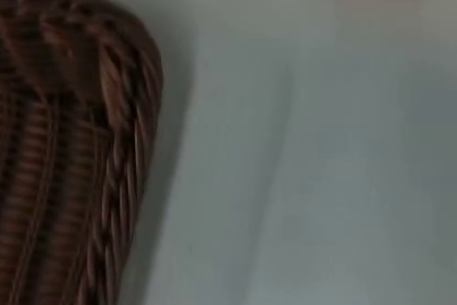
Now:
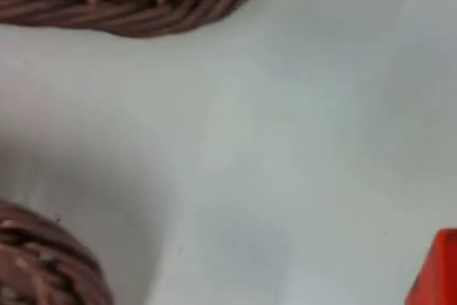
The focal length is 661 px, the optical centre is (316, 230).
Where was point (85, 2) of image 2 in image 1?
out of view
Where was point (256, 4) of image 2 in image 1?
out of view
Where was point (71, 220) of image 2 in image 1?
hidden
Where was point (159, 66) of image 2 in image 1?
out of view
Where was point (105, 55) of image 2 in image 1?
out of view
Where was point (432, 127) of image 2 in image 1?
out of view
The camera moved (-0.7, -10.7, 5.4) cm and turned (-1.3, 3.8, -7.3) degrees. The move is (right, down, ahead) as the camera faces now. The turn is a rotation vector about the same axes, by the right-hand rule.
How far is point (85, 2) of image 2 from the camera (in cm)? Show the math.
Same point in image 1: out of view, so can't triangulate
Estimated depth ≈ 20.4 cm
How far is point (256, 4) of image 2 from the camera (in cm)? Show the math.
Same point in image 1: out of view, so can't triangulate
Estimated depth ≈ 27.5 cm
